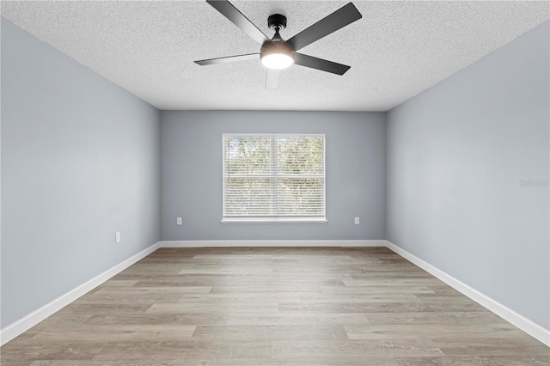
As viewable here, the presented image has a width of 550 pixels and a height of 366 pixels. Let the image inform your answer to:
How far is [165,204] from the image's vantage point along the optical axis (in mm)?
5008

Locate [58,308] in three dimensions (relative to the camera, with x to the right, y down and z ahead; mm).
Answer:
(-1977, 1139, 2635)

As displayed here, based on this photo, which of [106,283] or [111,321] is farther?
[106,283]

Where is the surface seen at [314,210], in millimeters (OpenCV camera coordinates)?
(689, 492, 5098)

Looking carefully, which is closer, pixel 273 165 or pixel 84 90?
pixel 84 90

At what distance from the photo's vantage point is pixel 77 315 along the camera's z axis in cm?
254

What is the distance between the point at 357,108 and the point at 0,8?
434 cm

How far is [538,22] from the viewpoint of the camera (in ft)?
7.14

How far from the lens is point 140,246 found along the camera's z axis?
14.2 ft

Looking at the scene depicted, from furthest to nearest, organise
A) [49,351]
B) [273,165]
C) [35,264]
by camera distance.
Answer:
[273,165]
[35,264]
[49,351]

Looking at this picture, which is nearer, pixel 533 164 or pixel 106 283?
pixel 533 164

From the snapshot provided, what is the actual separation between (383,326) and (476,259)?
4.25 ft

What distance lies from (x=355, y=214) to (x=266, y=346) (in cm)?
341

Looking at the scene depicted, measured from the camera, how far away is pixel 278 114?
5.01m

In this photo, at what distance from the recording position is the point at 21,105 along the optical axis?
7.46 ft

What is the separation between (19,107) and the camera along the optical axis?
88.9 inches

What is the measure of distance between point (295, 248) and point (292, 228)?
13.9 inches

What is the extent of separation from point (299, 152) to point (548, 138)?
3.35m

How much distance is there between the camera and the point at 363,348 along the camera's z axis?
6.71 feet

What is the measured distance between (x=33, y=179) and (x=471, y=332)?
3719 mm

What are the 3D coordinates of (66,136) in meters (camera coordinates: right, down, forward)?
(-2.00, -0.45, 2.77)

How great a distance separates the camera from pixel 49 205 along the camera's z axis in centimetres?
256

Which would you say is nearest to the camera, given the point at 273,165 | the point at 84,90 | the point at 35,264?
the point at 35,264
